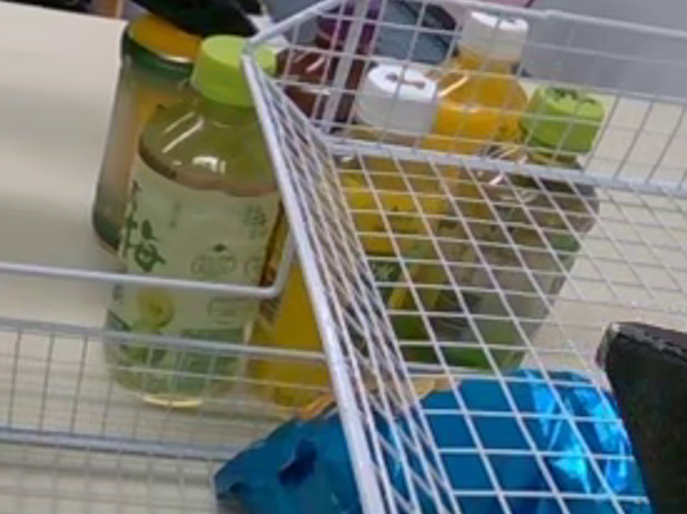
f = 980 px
* **point (553, 200) behind point (326, 323) (depth) (centimeters):** 20.2
* **point (176, 71) behind point (298, 248) (depth) (centimeters):** 21.1
* **point (31, 415) behind point (513, 402) (depth) (centimeters):** 7.6
